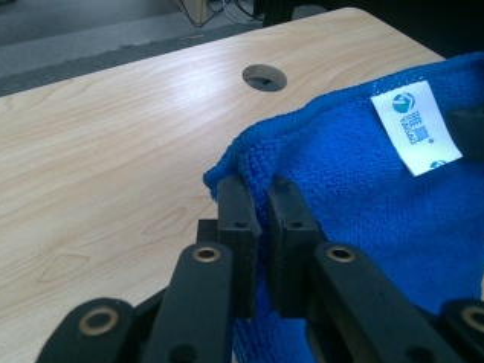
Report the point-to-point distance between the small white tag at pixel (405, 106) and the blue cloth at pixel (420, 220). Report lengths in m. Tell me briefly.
Estimated: 0.045 m.
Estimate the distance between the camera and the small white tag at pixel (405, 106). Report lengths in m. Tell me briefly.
0.128 m.
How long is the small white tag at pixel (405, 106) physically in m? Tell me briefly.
0.034 m end to end.
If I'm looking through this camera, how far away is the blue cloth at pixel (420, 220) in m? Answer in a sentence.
It's 0.127 m away.
